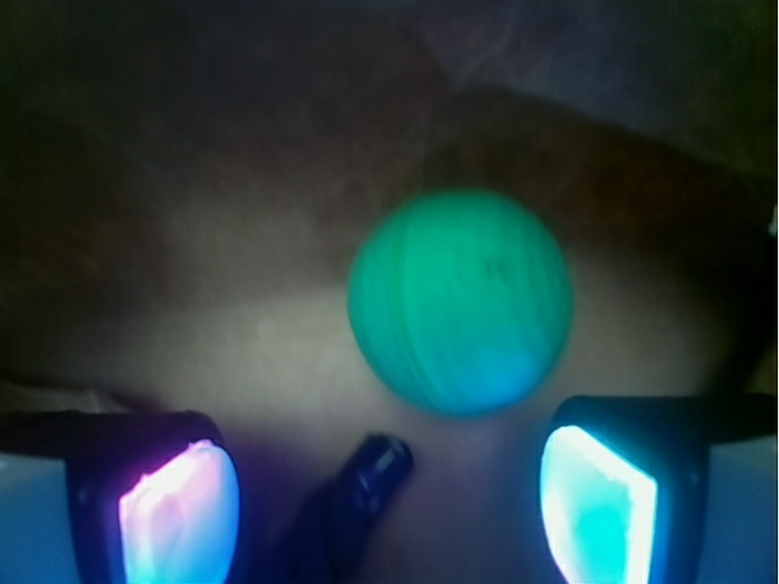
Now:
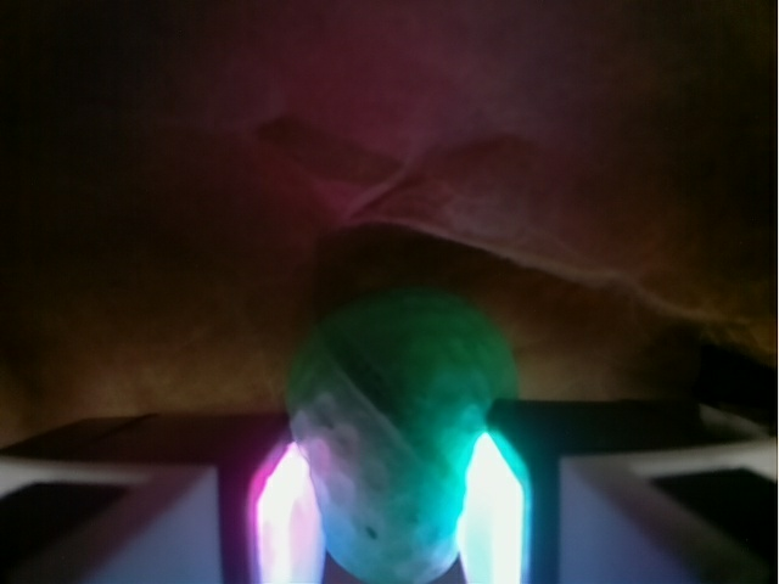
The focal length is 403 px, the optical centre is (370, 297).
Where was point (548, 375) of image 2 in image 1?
[621, 260]
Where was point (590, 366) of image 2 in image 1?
[662, 256]
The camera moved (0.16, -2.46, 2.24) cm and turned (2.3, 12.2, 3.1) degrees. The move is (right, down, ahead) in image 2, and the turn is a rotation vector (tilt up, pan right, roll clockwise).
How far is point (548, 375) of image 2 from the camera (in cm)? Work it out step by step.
Match in image 1: (621, 260)
Lens distortion: too large to triangulate
Depth by eye ≈ 8.5 cm
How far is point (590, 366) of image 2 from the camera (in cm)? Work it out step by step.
Match in image 1: (662, 256)
Lens distortion: too large to triangulate
Depth by eye ≈ 8.6 cm
